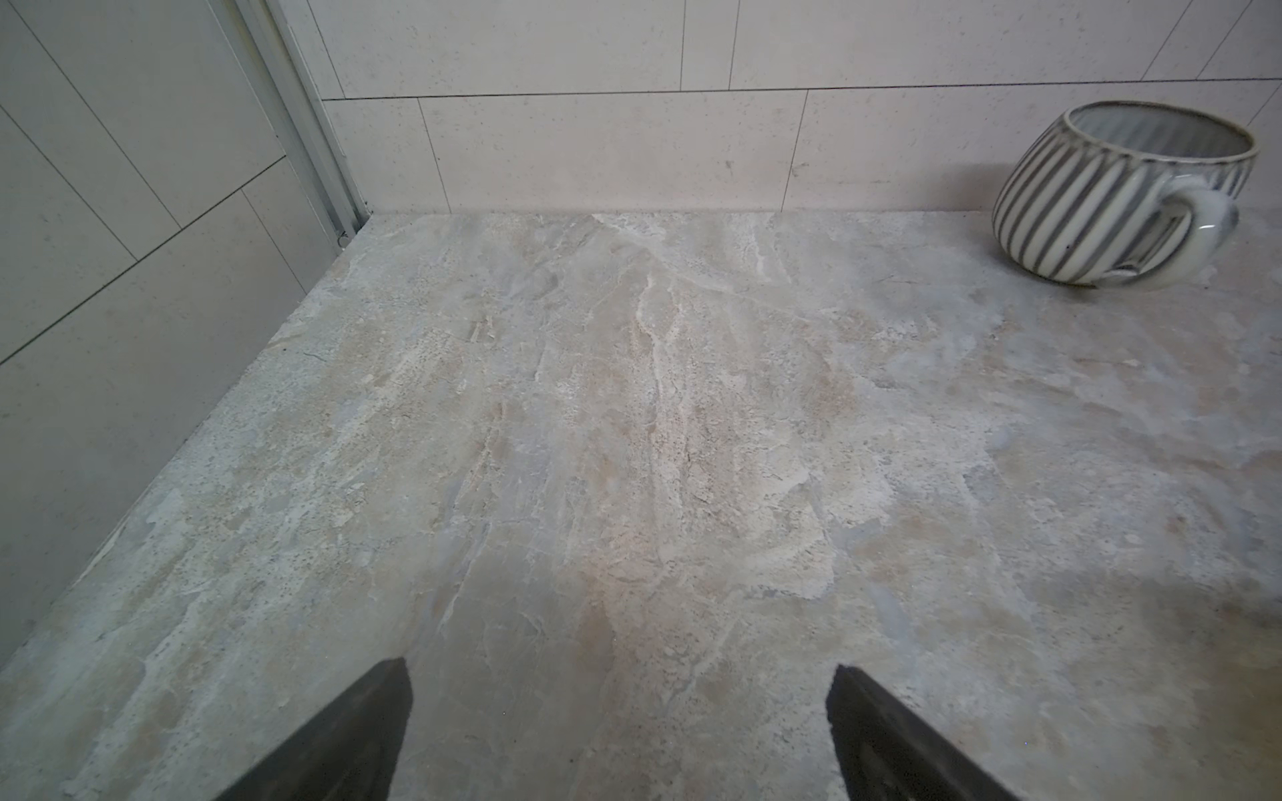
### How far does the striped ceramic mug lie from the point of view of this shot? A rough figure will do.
254 mm.

